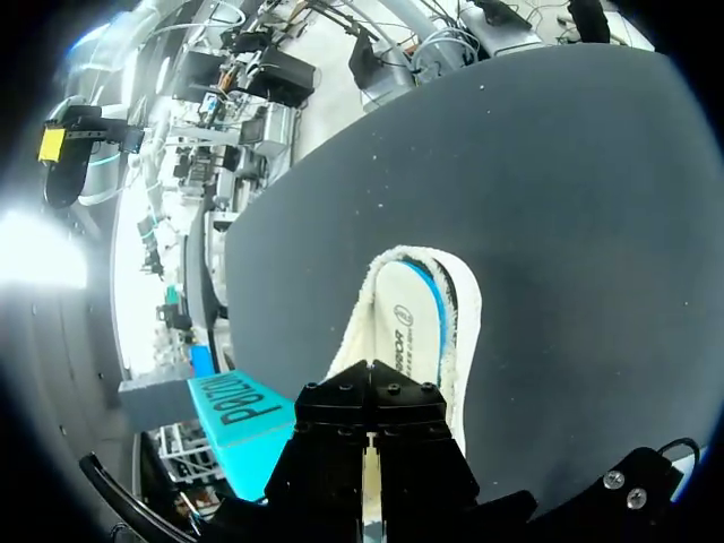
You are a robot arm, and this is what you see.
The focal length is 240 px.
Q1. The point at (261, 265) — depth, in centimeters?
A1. Approx. 39.5 centimeters.

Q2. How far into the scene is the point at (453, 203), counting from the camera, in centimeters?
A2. Approx. 16.6 centimeters.

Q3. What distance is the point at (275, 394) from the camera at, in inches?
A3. Approx. 15.0 inches.

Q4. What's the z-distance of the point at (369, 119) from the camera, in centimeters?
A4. Approx. 21.8 centimeters.

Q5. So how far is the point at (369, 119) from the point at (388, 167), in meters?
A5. Approx. 0.073 meters.

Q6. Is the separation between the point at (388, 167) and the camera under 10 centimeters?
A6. No.

